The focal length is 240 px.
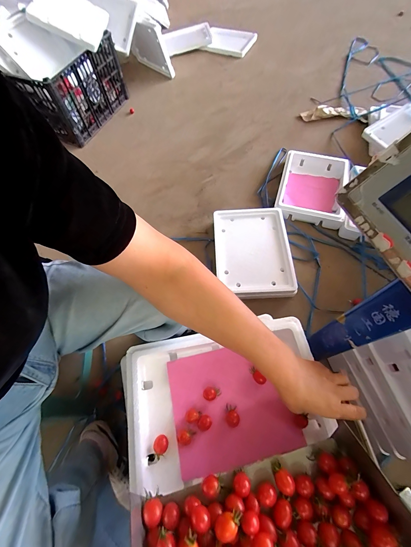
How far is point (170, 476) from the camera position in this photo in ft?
1.32

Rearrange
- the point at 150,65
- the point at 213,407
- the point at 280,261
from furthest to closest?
the point at 150,65 → the point at 280,261 → the point at 213,407

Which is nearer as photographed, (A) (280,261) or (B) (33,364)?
(B) (33,364)

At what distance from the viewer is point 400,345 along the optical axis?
1.422 ft

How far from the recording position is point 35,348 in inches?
14.52

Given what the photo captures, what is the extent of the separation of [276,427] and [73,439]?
540 mm

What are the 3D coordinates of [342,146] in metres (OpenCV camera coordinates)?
(0.657, -0.611, 1.147)

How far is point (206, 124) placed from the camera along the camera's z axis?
1.47 meters

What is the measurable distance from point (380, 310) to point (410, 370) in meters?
0.21

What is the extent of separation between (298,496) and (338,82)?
1.81 metres

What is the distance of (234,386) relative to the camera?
466 mm

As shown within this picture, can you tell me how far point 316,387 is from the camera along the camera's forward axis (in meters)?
0.34

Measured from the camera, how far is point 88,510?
0.41m

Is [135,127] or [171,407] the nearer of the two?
[171,407]

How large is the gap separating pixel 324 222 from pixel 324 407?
2.487 feet

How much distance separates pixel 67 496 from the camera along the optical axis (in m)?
0.38

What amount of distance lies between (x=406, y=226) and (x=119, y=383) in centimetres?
77.7

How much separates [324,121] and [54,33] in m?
1.28

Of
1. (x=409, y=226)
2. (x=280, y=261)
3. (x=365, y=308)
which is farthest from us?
(x=280, y=261)

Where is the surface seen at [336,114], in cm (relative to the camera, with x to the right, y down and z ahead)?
(65.8, -80.4, 120.6)

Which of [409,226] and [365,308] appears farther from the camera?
[365,308]

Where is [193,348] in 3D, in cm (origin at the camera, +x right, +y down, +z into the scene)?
(-2.5, 15.8, 50.0)

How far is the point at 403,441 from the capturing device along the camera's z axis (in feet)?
1.65
